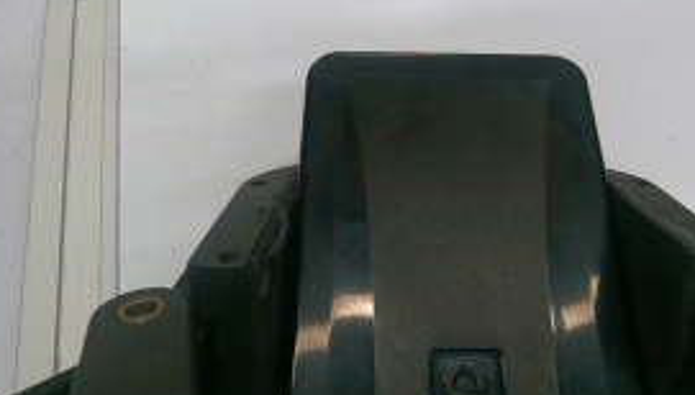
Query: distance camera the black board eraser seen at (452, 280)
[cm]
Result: around 7.5 centimetres
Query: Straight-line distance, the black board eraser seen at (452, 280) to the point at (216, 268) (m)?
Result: around 0.031 metres
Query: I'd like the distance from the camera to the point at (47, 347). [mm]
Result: around 111 millimetres
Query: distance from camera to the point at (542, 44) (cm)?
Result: around 14.0 centimetres
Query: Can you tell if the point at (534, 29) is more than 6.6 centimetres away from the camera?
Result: yes
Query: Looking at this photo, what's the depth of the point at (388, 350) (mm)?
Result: around 71 millimetres
